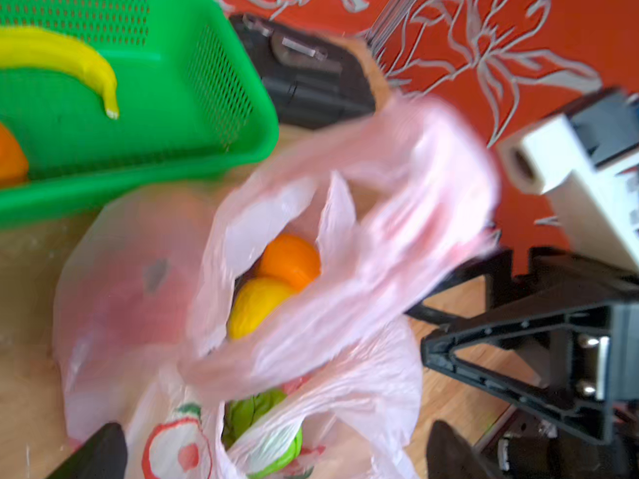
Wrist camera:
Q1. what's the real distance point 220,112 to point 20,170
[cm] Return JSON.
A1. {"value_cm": 22.1}

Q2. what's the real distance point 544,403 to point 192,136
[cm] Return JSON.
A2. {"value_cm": 40.7}

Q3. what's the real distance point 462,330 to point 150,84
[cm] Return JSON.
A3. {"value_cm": 43.3}

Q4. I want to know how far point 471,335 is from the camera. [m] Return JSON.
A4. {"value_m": 0.180}

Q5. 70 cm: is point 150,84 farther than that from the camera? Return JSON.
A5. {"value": false}

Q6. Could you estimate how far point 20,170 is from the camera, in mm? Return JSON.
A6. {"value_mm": 249}

